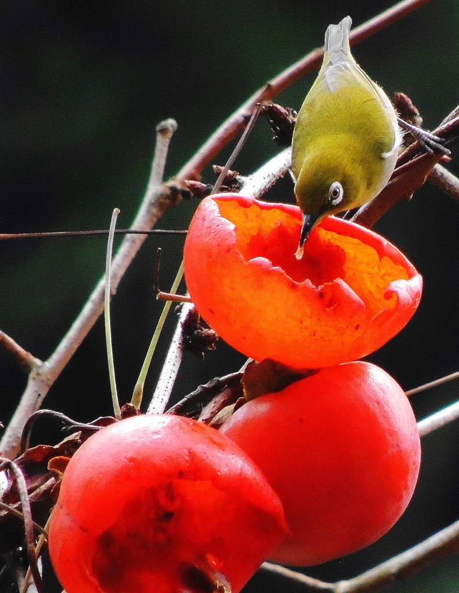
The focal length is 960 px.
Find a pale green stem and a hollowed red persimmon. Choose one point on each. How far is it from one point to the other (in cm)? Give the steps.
Pale green stem: pixel (107, 315), depth ≈ 31.8 cm
Hollowed red persimmon: pixel (291, 288), depth ≈ 23.8 cm
Difference in the image plane ≈ 5.6 cm
Depth difference = 31.8 − 23.8 = 8.0 cm
Straight-line distance = √(difference in the image plane² + depth difference²) = √(5.6² + 8.0²) = 9.8 cm
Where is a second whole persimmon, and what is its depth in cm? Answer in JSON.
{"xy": [333, 457], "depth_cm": 24.6}
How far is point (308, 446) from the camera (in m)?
0.25
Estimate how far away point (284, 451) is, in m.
0.25
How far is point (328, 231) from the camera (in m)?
0.28
